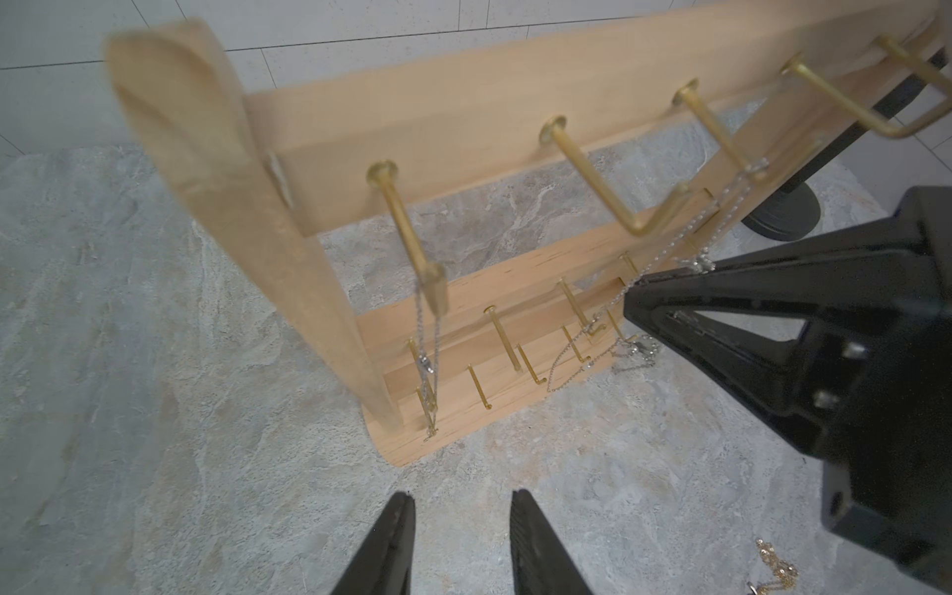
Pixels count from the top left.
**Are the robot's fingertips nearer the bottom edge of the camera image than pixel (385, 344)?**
Yes.

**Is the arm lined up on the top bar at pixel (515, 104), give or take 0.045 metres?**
no

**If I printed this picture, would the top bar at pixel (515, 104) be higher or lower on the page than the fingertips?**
Higher.

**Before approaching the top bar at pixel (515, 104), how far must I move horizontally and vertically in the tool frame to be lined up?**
Right: 0.010 metres; up: 0.092 metres.

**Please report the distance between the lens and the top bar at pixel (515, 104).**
About 0.065 metres.

